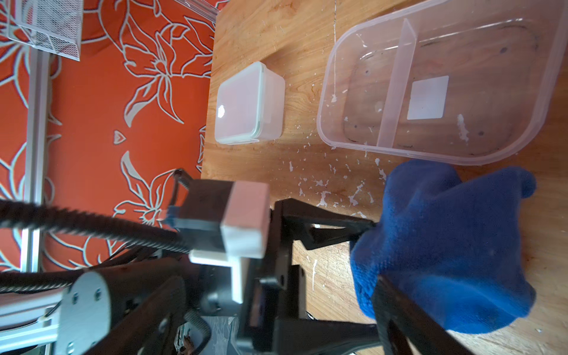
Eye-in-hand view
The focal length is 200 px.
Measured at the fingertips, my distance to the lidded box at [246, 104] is 36 centimeters.
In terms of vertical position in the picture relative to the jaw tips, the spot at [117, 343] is further down.
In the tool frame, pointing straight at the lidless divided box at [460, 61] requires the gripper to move up.
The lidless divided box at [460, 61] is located 28 centimeters from the end effector's fingertips.
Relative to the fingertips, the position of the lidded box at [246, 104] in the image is higher.
